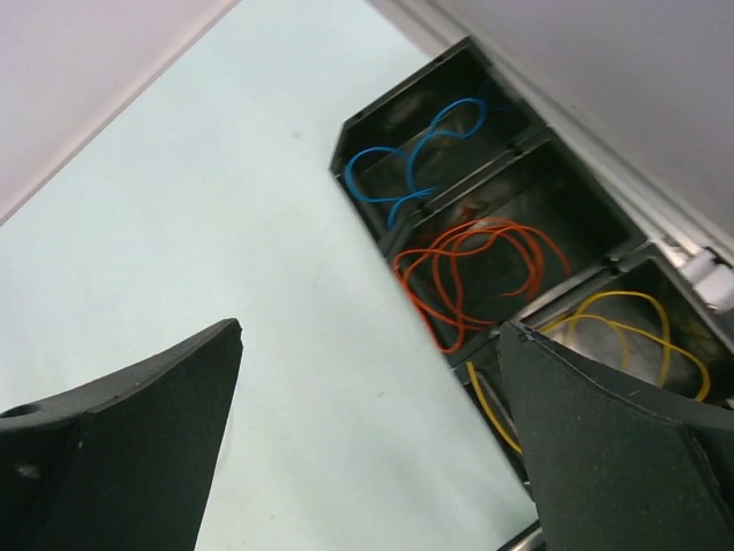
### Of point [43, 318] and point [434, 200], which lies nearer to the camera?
Point [434, 200] is the nearer one.

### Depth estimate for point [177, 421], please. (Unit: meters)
It's about 0.101 metres away.

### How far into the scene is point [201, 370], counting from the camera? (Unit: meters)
Somewhere near 0.116 metres.

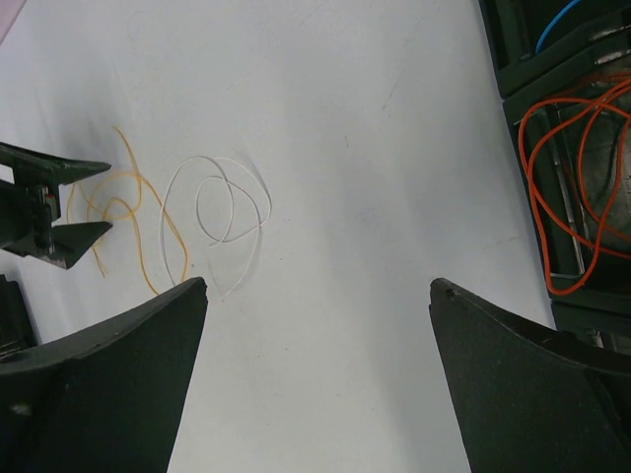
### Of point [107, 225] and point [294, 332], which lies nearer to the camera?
Point [294, 332] is the nearer one.

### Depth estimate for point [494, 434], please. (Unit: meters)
It's about 0.094 metres away.

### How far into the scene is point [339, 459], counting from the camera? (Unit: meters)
Somewhere near 0.355 metres.

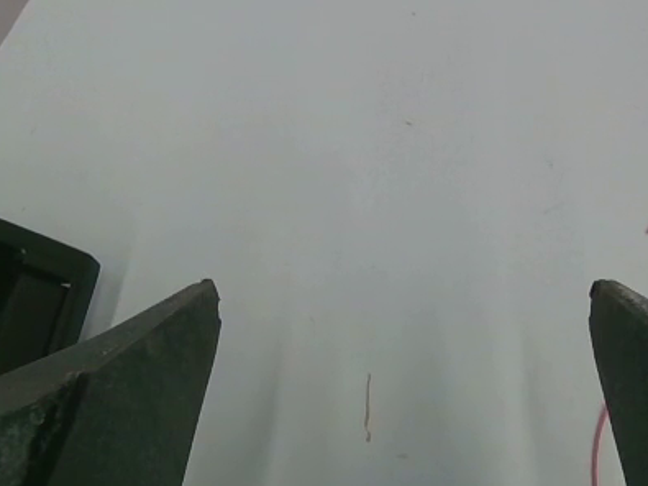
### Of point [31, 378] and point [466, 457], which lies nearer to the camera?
Point [31, 378] is the nearer one.

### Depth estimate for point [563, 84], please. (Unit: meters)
It's about 0.314 metres away.

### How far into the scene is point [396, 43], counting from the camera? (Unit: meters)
Somewhere near 0.355 metres.

